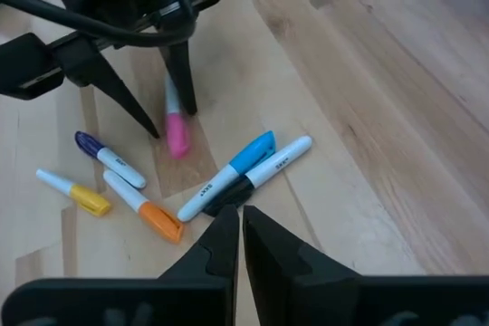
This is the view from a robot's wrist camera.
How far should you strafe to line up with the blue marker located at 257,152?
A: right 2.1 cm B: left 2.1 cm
A
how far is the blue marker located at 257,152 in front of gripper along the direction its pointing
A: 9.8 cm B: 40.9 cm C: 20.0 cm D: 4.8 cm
A
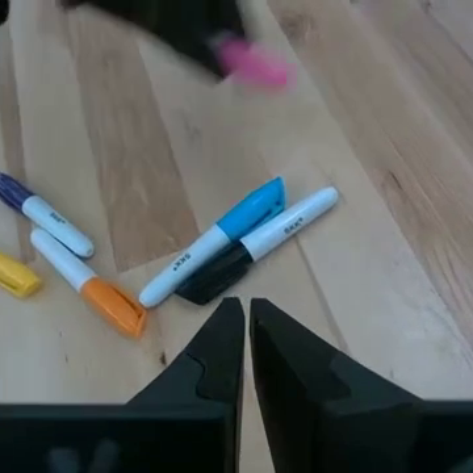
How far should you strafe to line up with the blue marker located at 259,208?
Right 1.6 cm.
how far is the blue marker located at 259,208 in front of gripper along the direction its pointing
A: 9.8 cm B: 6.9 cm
A
